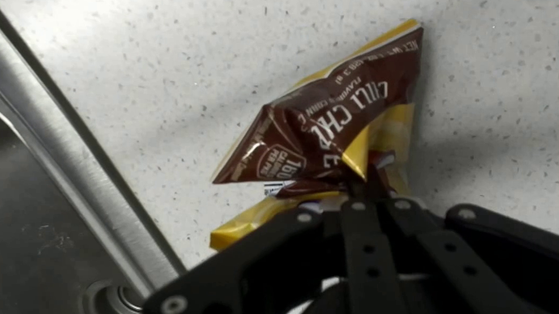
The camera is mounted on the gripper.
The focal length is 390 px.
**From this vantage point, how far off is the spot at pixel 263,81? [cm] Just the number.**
20.6

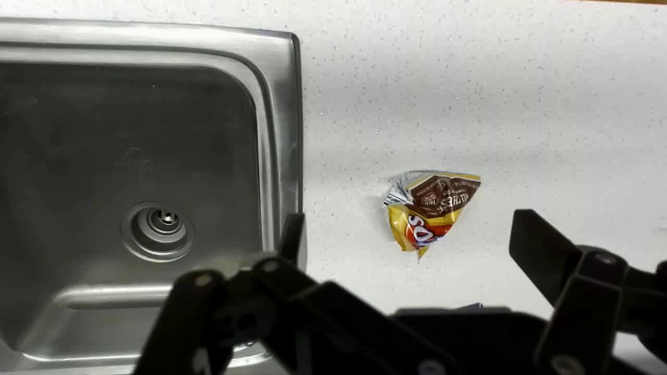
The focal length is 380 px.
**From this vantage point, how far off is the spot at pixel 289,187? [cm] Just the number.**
44.9

